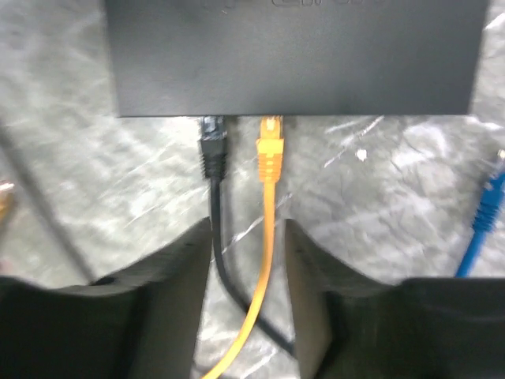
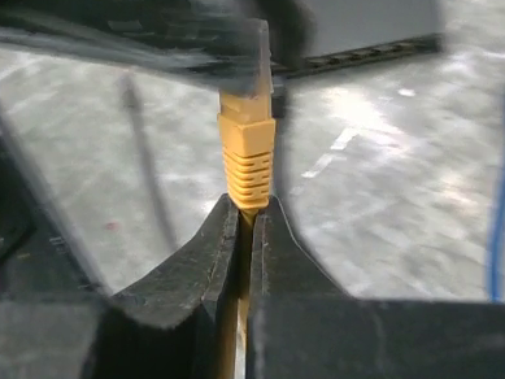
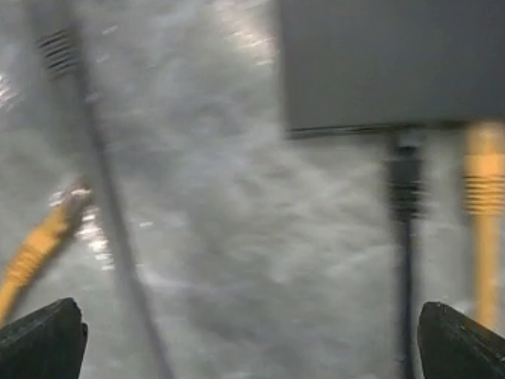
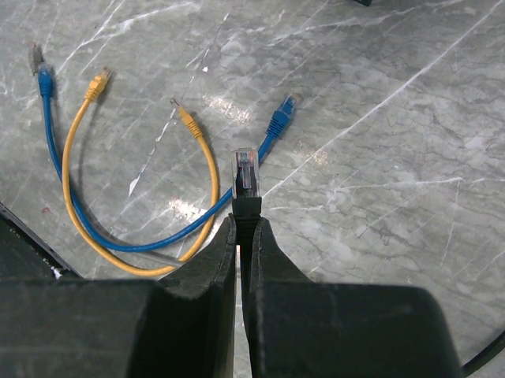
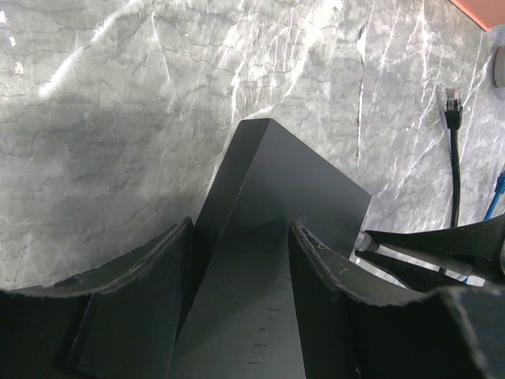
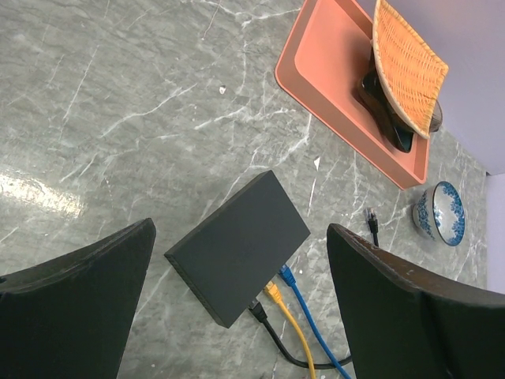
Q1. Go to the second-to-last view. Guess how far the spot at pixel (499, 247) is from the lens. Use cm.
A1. 12.6 cm

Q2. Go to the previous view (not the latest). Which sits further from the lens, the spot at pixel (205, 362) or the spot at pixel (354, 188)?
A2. the spot at pixel (354, 188)

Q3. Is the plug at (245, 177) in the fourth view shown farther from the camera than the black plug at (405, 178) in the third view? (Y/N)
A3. N

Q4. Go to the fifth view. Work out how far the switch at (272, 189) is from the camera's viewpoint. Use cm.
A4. 15.2 cm

